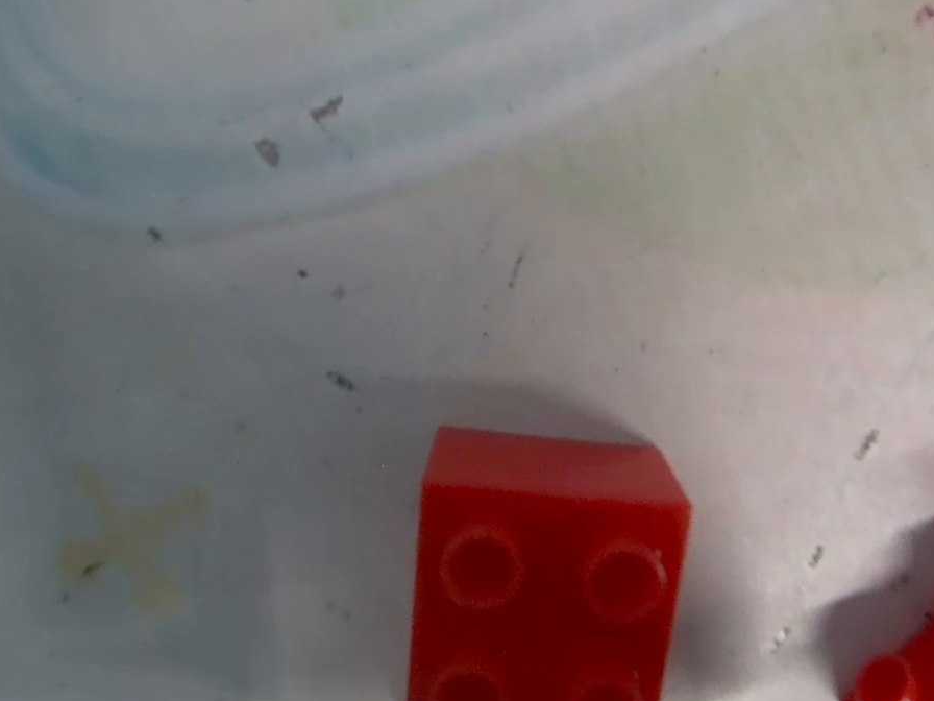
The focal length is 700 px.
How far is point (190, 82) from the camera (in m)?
0.088
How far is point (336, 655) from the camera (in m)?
0.107
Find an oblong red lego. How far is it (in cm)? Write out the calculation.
Position in the image: (546, 628)
Edge pixels: (411, 636), (667, 660)
Size in the image = sqrt((667 - 411)**2 + (660 - 636)**2) = 257 px
Actual size ~ 3.1 cm
Distance from the camera = focal length * actual size / size in the image = 700 * 3.1 / 257 = 8.4 cm
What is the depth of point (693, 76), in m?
0.089
